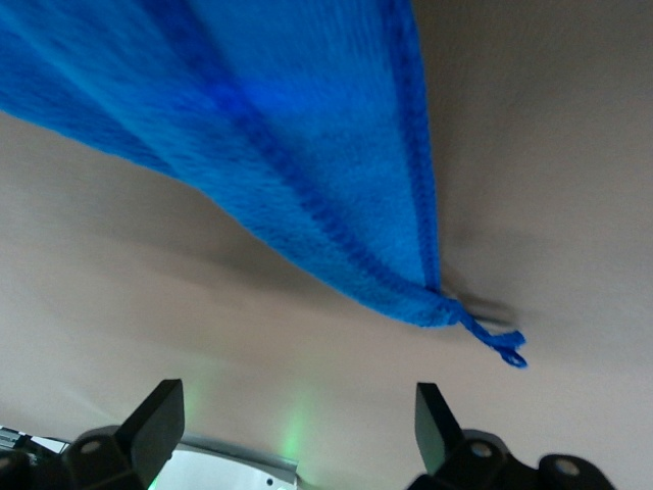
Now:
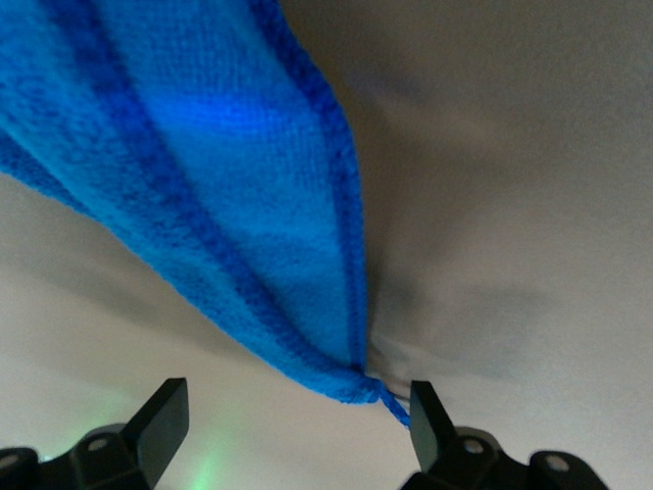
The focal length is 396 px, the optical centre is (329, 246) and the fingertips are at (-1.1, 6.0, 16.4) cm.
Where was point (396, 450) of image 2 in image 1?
[481, 379]
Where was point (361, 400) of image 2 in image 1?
[441, 322]
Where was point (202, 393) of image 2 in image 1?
[283, 345]
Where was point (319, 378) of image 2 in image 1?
[395, 300]
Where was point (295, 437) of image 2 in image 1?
[378, 376]
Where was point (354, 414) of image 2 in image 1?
[435, 341]
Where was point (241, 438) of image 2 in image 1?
[325, 386]
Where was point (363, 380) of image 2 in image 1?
[441, 300]
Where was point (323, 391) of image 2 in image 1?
[401, 316]
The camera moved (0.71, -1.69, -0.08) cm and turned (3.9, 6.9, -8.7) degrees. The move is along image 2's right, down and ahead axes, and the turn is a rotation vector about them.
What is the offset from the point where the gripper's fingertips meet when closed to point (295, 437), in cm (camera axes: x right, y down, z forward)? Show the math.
Same point in image 1: (378, 376)
Lens distortion: small
Corrected for the turn = (378, 376) rotated by (-3.9, -6.9, 8.7) degrees = (308, 408)
Shift in y = 408 - 437 = -29 px
Pixels from centre = 408 - 246 = 162 px
Depth = (focal length * move down - pixels from centre * move ahead) / shift = (396 * (-1.69) - 162 * (-0.08)) / (-29) = (-669.24 - (-12.96)) / (-29) = -656.28 / (-29) = 22.6 cm
Right of the camera = (x - centre x) * depth / focal length = (295 - 329) * 22.6 / 396 = -1.9 cm
Down from the camera = (y - centre y) * depth / focal length = (437 - 246) * 22.6 / 396 = 10.9 cm
Offset = (right, down, depth) - fingertips = (-1.9, 10.9, 22.6) - (-1.1, 6.0, 16.4) = (-0.8, 4.9, 6.2) cm
Between the fingers? no
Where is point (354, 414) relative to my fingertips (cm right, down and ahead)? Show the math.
Same point in image 1: (435, 341)
Lens distortion: small
Corrected for the turn = (435, 341) rotated by (-3.9, -6.9, 8.7) degrees = (370, 379)
Shift in y = 379 - 414 = -35 px
Pixels from centre = 379 - 246 = 133 px
Depth = (focal length * move down - pixels from centre * move ahead) / shift = (396 * (-1.69) - 133 * (-0.08)) / (-35) = (-669.24 - (-10.64)) / (-35) = -658.6 / (-35) = 18.8 cm
Right of the camera = (x - centre x) * depth / focal length = (354 - 329) * 18.8 / 396 = 1.2 cm
Down from the camera = (y - centre y) * depth / focal length = (414 - 246) * 18.8 / 396 = 8.0 cm
Offset = (right, down, depth) - fingertips = (1.2, 8.0, 18.8) - (-1.1, 6.0, 16.4) = (2.3, 2.0, 2.4) cm
Between the fingers? no
